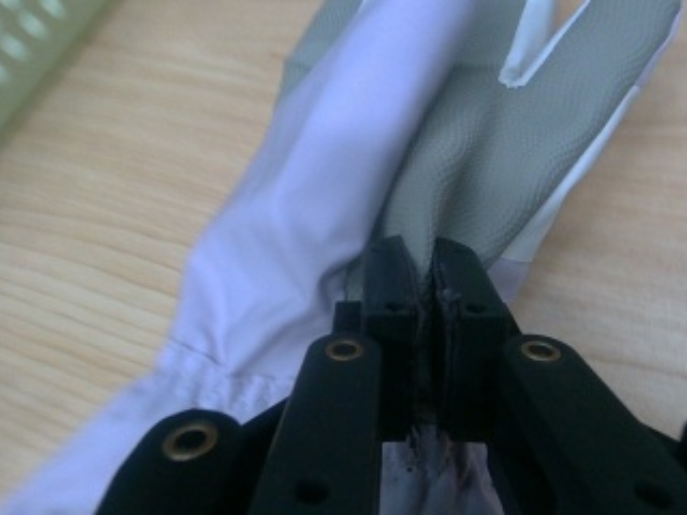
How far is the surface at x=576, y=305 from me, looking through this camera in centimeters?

12.7 centimetres.

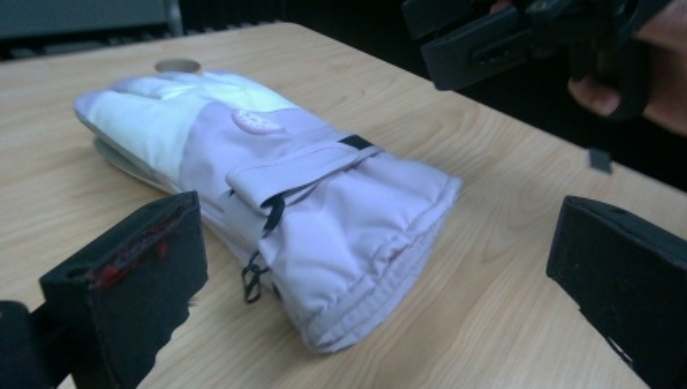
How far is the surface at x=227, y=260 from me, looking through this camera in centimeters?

21.3 centimetres.

